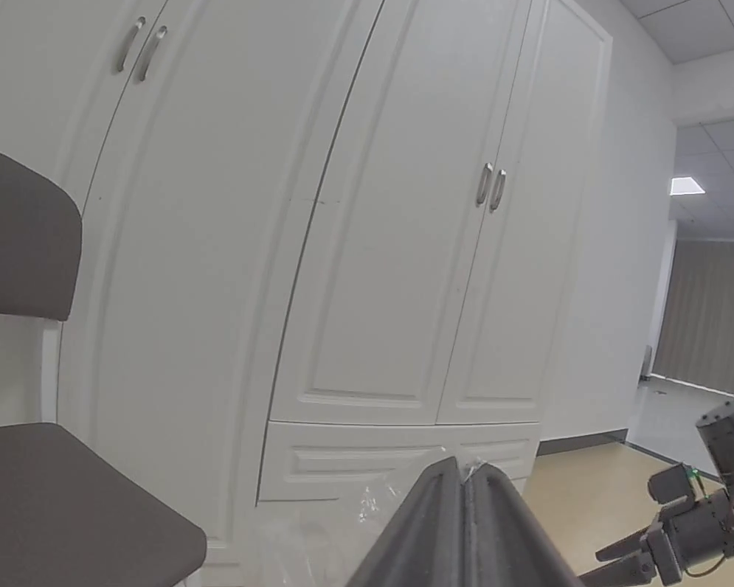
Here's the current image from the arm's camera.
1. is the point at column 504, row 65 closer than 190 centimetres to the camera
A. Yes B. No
A
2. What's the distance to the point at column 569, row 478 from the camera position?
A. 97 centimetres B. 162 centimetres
B
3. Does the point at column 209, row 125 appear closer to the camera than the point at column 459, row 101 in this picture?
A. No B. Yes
B
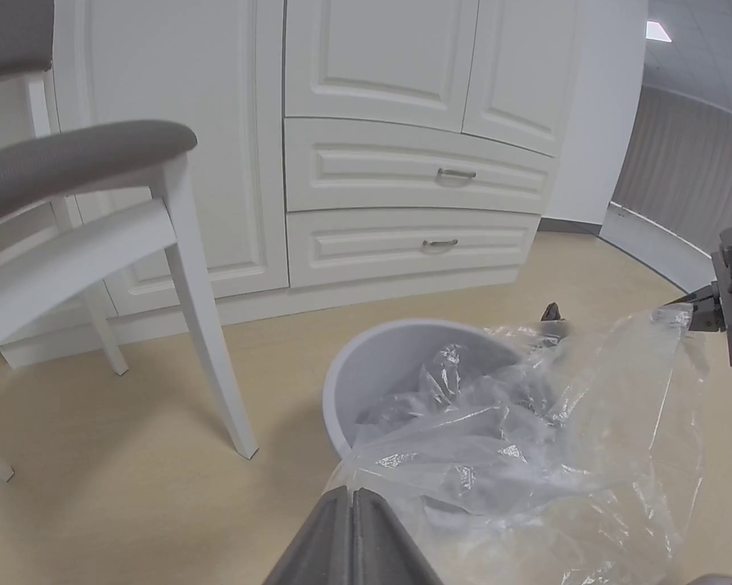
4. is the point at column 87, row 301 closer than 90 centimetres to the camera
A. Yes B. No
A
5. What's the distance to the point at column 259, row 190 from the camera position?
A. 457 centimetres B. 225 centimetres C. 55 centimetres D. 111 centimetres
C
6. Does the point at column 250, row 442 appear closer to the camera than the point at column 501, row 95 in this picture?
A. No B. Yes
B
